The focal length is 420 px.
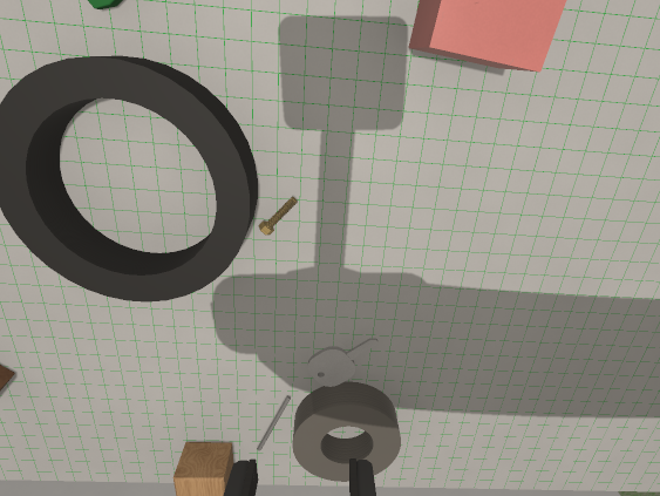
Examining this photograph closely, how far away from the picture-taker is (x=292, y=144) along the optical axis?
0.640ft

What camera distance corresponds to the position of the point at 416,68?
18.2 cm

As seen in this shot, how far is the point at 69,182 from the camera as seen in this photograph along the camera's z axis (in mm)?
202

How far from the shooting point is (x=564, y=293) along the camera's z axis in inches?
9.04

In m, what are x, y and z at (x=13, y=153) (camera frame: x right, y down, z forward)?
(-0.125, -0.037, 0.172)

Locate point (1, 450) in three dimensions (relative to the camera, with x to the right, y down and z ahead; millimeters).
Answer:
(-211, 131, 274)

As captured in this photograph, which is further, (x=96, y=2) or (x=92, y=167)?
(x=92, y=167)

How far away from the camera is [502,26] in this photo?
14.0 cm

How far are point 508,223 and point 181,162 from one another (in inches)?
6.38

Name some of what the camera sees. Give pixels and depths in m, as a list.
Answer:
- block [490,20]: 0.139 m
- bolt [277,217]: 0.204 m
- key [337,362]: 0.244 m

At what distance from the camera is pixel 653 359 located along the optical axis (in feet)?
0.82

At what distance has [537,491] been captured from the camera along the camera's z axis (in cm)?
61.8

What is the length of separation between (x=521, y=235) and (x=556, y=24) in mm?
104

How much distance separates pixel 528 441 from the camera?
0.28 m

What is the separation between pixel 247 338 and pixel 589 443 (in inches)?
9.55

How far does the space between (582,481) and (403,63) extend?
12.32 inches

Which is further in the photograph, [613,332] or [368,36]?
[613,332]
